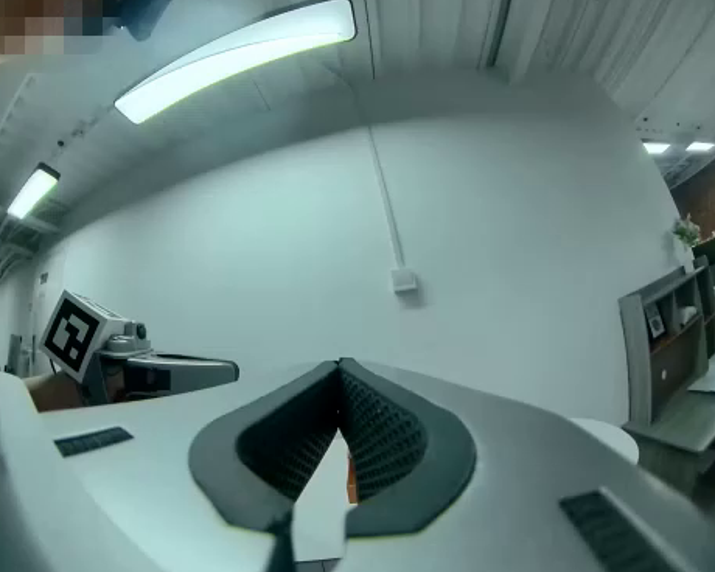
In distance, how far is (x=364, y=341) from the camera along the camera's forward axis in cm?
92.9

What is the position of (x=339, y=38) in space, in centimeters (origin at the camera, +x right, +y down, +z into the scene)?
(-5.1, -95.6, 61.0)

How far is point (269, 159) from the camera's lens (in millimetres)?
1111

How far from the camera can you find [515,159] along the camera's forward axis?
952mm

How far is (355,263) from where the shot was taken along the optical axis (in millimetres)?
975

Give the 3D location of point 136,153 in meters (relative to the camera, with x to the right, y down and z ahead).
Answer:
(-1.720, -0.966, 1.177)

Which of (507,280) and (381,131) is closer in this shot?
(507,280)

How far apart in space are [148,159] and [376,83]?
184.0cm

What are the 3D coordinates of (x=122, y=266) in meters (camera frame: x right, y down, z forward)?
(-1.580, -0.065, 1.152)

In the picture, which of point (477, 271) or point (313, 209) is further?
point (313, 209)

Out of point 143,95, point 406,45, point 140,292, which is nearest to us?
point 143,95

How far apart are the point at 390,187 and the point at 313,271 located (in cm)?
51.7

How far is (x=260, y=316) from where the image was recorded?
99.3cm

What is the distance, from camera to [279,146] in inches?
43.88

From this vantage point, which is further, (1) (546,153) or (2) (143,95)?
(1) (546,153)

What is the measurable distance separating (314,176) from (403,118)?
582 mm

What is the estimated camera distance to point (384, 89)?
3.603ft

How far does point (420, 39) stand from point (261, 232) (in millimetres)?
1420

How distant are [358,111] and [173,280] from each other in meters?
1.413

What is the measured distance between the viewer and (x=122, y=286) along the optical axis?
1.128m

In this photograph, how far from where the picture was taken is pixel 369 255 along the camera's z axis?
97.3cm

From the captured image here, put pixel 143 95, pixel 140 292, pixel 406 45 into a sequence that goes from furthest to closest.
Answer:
pixel 140 292 → pixel 406 45 → pixel 143 95

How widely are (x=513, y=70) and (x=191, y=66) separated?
174.4 cm
